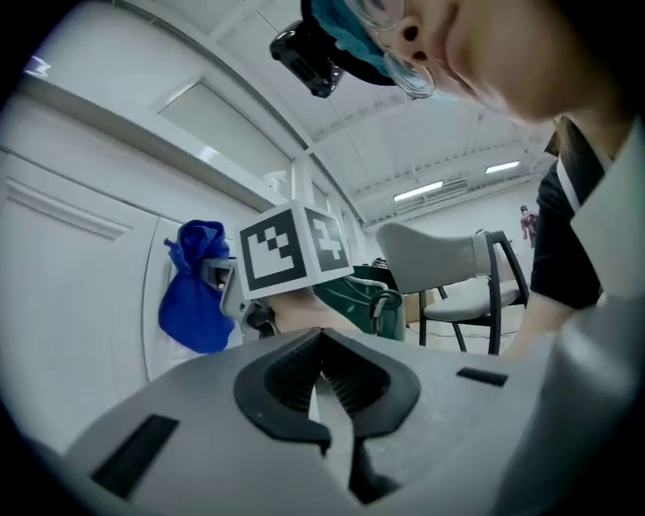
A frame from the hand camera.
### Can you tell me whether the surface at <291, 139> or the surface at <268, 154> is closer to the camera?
surface at <268, 154>

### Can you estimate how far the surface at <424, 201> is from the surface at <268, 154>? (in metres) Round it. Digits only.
3.0

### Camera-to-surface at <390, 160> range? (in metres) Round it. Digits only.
2.5

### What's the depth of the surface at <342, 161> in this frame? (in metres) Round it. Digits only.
2.6

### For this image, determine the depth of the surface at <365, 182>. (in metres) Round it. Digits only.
3.0

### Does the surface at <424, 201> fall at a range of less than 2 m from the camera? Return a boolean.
false

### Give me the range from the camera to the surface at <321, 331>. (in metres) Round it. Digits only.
0.1

